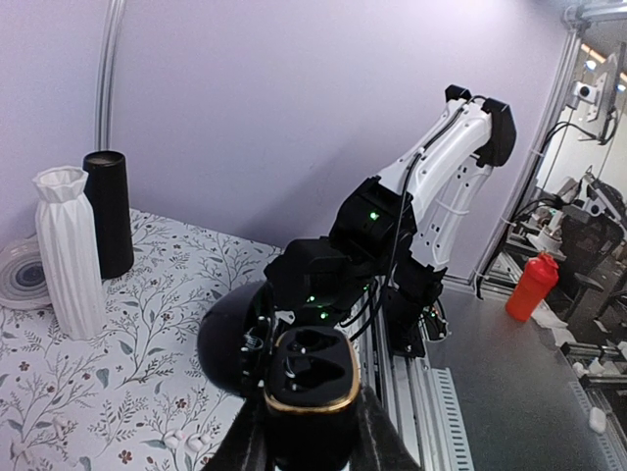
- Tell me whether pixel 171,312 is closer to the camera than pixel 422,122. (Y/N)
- Y
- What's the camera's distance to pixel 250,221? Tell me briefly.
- From the viewpoint of this photo, pixel 250,221 is 79.1cm away.
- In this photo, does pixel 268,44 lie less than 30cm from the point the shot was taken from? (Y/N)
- N
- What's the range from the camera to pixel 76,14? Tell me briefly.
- Pixel 76,14 has a depth from the camera of 47.4cm.
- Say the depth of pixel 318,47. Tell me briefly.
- From the lens, pixel 318,47 is about 60.7cm away.
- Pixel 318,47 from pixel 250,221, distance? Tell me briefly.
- The distance of pixel 318,47 from pixel 250,221 is about 42.4cm.
